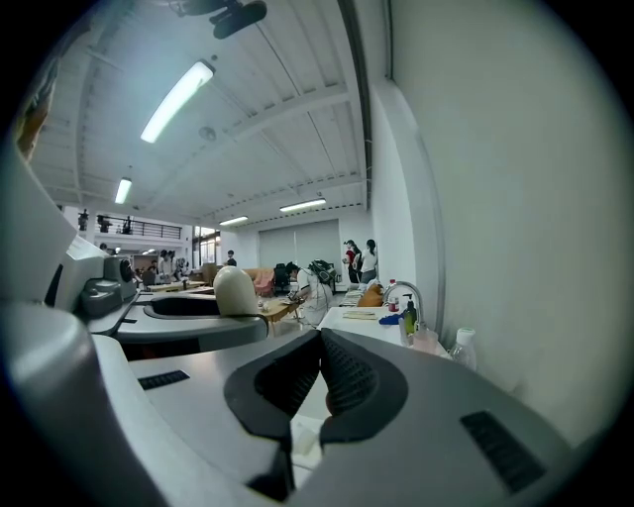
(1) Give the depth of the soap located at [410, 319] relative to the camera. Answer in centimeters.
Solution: 52.5cm.
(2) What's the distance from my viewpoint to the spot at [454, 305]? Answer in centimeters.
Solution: Depth: 53.5cm.
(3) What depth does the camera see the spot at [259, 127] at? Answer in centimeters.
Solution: 149.5cm, roughly.
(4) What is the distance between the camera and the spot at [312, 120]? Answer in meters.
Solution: The spot at [312, 120] sits about 1.726m away.
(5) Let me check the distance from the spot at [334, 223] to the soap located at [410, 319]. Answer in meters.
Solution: Just about 4.185m.
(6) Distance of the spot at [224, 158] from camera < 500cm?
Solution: yes
